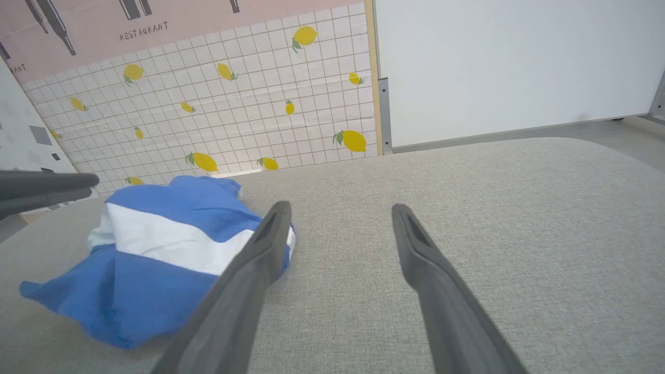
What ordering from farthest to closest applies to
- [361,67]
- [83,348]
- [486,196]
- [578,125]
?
1. [578,125]
2. [361,67]
3. [486,196]
4. [83,348]

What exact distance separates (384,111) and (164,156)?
886mm

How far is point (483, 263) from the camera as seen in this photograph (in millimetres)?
215

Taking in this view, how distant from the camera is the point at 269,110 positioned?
0.89 metres

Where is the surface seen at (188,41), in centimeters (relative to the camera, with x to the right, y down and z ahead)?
(-45.4, -45.2, 79.0)

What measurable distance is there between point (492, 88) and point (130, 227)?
3.893ft

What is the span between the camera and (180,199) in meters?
0.23

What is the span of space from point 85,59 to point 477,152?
119.5 cm

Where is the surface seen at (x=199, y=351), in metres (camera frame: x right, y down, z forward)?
(-0.029, 0.036, 0.054)

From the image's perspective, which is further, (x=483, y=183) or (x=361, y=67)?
(x=361, y=67)

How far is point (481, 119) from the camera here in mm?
1055

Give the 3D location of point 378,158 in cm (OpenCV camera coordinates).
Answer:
(7.7, -4.6, 43.5)

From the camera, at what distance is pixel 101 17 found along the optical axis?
29.59 inches

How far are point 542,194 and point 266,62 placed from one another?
0.80 metres

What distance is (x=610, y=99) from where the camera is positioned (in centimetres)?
99.0

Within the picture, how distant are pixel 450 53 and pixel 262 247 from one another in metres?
1.09

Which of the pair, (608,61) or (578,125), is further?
(578,125)

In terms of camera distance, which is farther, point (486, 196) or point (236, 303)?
point (486, 196)

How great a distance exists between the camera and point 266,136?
0.94 meters

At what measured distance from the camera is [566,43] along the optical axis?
0.90 meters

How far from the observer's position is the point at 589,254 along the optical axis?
0.21m

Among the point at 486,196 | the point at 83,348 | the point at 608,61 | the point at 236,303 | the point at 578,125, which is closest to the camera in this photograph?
the point at 236,303
